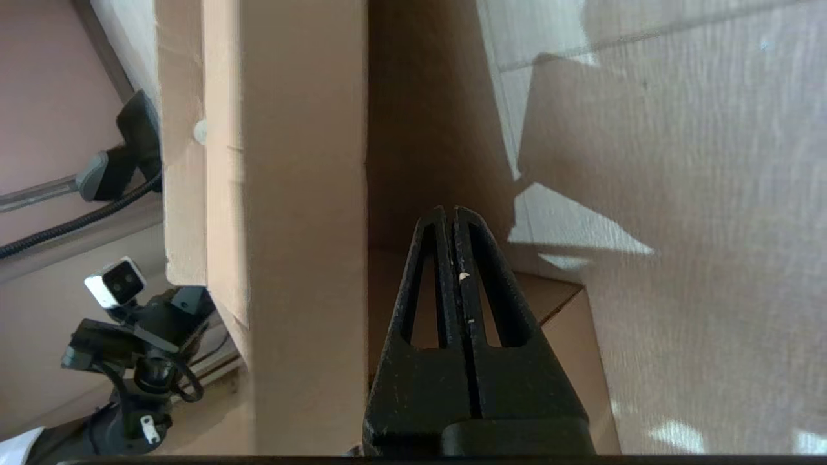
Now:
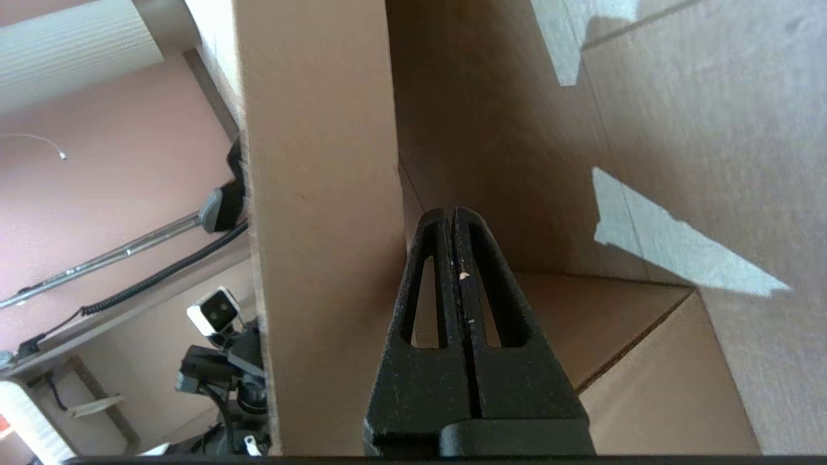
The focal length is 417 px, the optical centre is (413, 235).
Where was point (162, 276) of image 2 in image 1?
[23, 245]
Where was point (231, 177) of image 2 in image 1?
[121, 141]
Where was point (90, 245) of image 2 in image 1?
out of view
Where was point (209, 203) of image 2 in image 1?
[90, 168]
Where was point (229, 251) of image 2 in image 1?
[113, 223]
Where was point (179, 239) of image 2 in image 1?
[48, 204]
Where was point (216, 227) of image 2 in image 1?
[96, 195]
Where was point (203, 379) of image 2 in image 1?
[98, 355]
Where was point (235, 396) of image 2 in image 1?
[132, 374]
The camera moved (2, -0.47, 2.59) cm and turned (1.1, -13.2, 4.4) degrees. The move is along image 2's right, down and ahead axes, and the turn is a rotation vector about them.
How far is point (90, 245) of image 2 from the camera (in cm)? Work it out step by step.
Same point in image 1: out of view, so can't triangulate
Depth ≈ 123.2 cm
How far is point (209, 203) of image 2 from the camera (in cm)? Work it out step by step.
Same point in image 1: (90, 168)
Lens distortion: small
Without the rotation = (90, 168) rotated by (-1.1, 13.2, -4.4) degrees = (220, 203)
Parallax in x = 220 - 209 = 11 px
Pixels from centre = 220 - 413 = -193 px
Depth = (focal length × move right - pixels from centre × move ahead) / parallax = (417 × 2 - (-193) × 2.59) / 11 = (834 - (-499.87)) / 11 = 1333.87 / 11 = 121.3 cm
